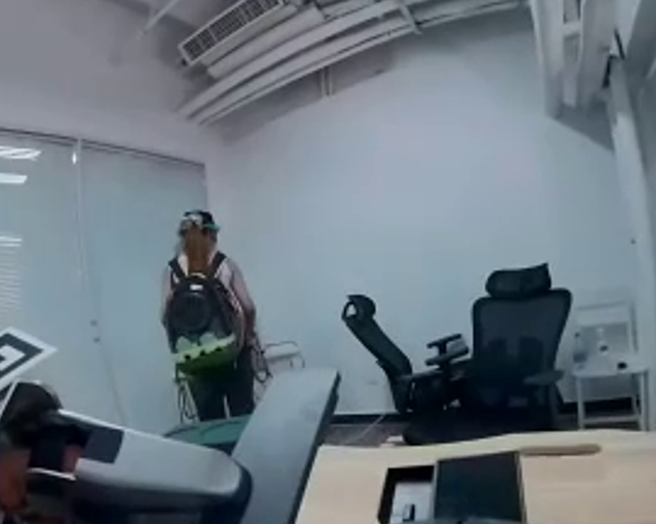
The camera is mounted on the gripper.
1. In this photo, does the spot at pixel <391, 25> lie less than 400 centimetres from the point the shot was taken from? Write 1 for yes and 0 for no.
1
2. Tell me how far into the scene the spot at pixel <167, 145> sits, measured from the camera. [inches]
approx. 116.2 inches
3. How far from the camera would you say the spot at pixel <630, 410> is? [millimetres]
approx. 1446 millimetres
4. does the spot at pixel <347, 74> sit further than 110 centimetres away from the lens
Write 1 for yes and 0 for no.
1
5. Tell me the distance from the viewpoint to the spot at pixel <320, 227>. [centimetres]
approx. 278.3 centimetres
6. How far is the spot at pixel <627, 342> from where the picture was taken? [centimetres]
approx. 147.9 centimetres
